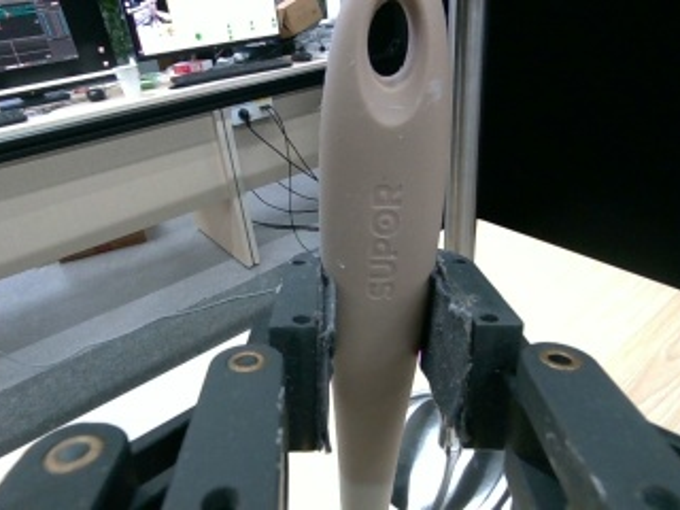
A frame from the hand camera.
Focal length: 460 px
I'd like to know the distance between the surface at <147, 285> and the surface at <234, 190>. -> They're about 57 centimetres apart.
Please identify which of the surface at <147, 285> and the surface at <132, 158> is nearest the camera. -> The surface at <132, 158> is the nearer one.
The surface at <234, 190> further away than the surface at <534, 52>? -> Yep.
